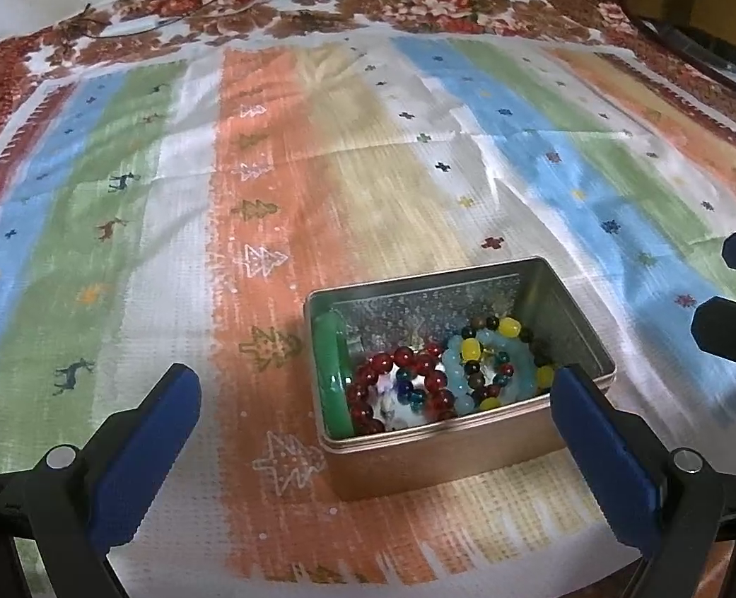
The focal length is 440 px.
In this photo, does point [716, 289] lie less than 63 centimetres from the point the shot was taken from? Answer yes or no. yes
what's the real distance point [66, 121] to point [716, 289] 83.4 centimetres
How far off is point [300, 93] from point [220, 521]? 51.5 centimetres
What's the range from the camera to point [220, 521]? 19.4 centimetres
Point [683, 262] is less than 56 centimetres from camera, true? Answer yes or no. yes
